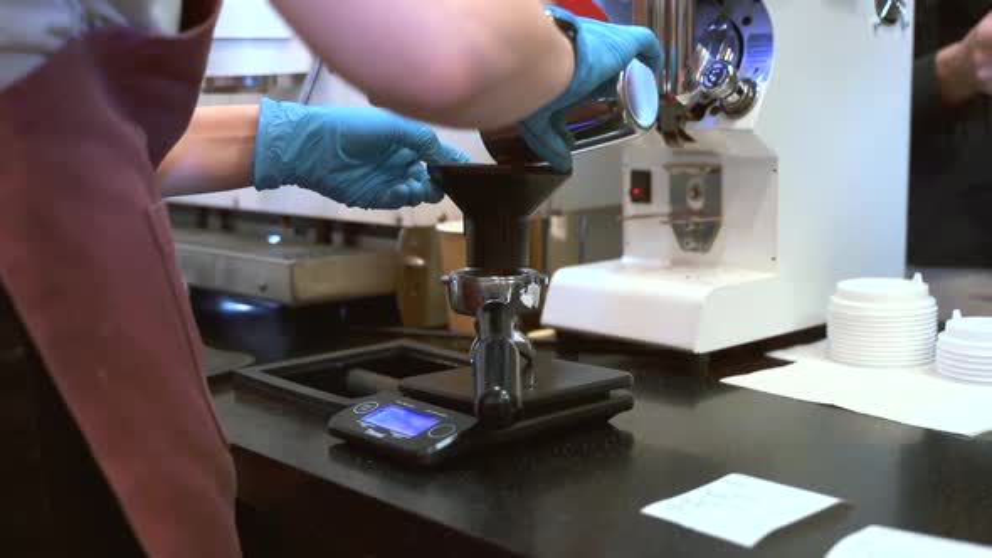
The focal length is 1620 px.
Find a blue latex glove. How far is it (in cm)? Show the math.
Location: (348, 153)
Endpoints: (256, 140), (469, 160)
Size in the image = √((469 − 256)² + (160 − 140)²) = 214 px
Real size ≈ 15.1 cm
Depth = focal length × real size ÷ size in the image = 1620 × 15.1 ÷ 214 = 114.3 cm
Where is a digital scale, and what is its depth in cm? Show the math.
Location: (456, 419)
Endpoints: (332, 432), (631, 385)
Size in the image = √((631 − 332)² + (432 − 385)²) = 303 px
Real size ≈ 20.5 cm
Depth = focal length × real size ÷ size in the image = 1620 × 20.5 ÷ 303 = 109.6 cm
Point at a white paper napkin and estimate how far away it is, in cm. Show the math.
Location: (740, 508)
Endpoints: (641, 511), (839, 501)
Size in the image = √((839 − 641)² + (511 − 501)²) = 198 px
Real size ≈ 11.8 cm
Depth = focal length × real size ÷ size in the image = 1620 × 11.8 ÷ 198 = 96.5 cm
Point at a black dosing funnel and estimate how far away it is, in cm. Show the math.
Location: (496, 209)
Endpoints: (490, 165), (508, 273)
Size in the image = √((508 − 490)² + (273 − 165)²) = 109 px
Real size ≈ 7.1 cm
Depth = focal length × real size ÷ size in the image = 1620 × 7.1 ÷ 109 = 105.5 cm
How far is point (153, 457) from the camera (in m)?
0.863
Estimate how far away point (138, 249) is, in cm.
85.9
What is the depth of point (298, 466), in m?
1.064
